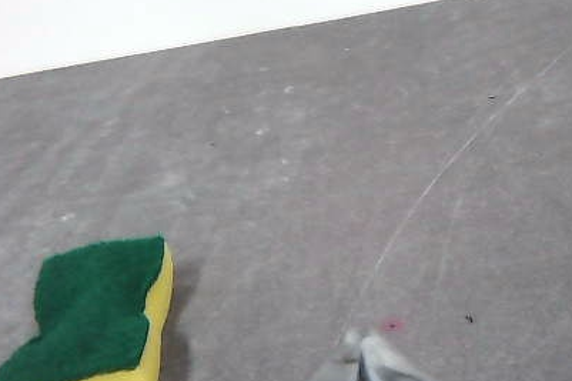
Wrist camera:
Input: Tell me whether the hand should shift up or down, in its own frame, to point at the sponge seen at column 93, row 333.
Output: Down.
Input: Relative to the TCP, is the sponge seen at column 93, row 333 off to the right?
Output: No.
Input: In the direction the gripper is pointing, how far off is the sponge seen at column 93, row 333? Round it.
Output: Roughly 0.14 m.
